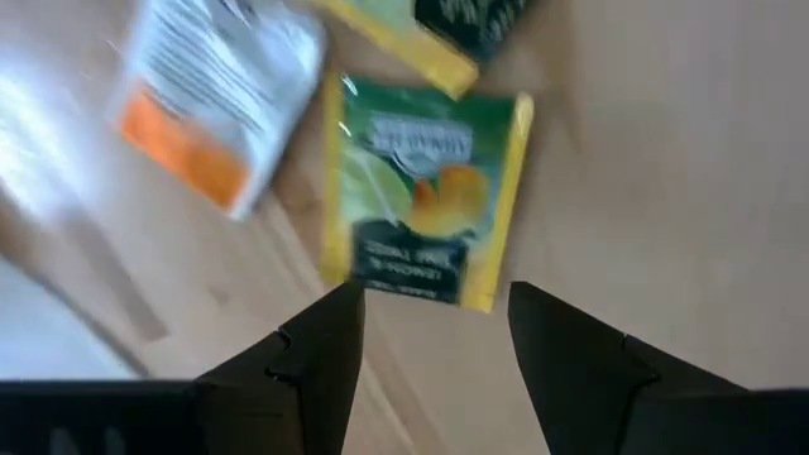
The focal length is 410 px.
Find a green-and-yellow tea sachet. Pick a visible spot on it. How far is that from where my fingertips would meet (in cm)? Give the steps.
Where the fingertips would meet: at (445, 302), depth ~ 11.0 cm
Green-and-yellow tea sachet: at (425, 152), depth ~ 13.2 cm
Ahead = object depth - fingertip depth = 13.2 - 11.0 = 2.2 cm
Right of the fingertips ~ -0.4 cm
Down from the fingertips ~ -4.4 cm
Distance = sqrt(ahead**2 + right**2 + down**2) = sqrt(2.2**2 + (-0.4)**2 + (-4.4)**2) = 4.9 cm
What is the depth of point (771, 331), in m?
0.137
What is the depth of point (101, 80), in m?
0.146
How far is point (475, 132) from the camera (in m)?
0.128
